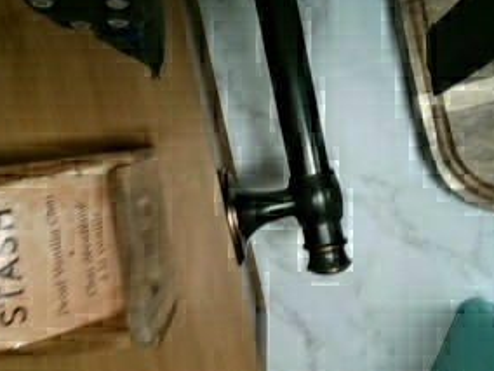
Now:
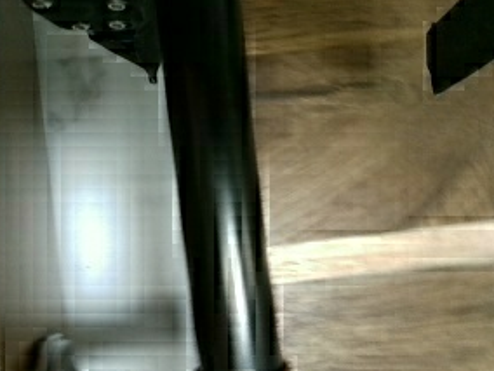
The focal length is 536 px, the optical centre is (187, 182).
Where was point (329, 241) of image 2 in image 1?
[484, 81]
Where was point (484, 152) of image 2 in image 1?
out of view
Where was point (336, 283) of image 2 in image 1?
[490, 105]
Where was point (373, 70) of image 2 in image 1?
out of view
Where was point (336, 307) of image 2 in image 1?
[491, 120]
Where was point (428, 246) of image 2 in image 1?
out of view
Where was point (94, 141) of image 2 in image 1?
[328, 44]
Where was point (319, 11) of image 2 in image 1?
out of view
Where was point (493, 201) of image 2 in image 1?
out of view
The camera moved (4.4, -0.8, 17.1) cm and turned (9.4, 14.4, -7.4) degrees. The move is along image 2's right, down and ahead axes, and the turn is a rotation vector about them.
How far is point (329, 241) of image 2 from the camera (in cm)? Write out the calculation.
In image 1: (484, 81)
Lens distortion: small
With the camera's turn undone = (484, 81) rotated by (-9.4, -14.4, 7.4) degrees = (328, 202)
Disparity in y = 202 - 241 = -39 px
Pixels from centre = 202 - 182 = 20 px
Depth = (focal length * move down - pixels from centre * move ahead) / disparity = (536 * (-0.8) - 20 * 17.1) / (-39) = (-428.8 - 342) / (-39) = -770.8 / (-39) = 19.8 cm
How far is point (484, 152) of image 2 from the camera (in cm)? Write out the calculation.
In image 1: out of view, so can't triangulate
Depth ≈ 21.1 cm
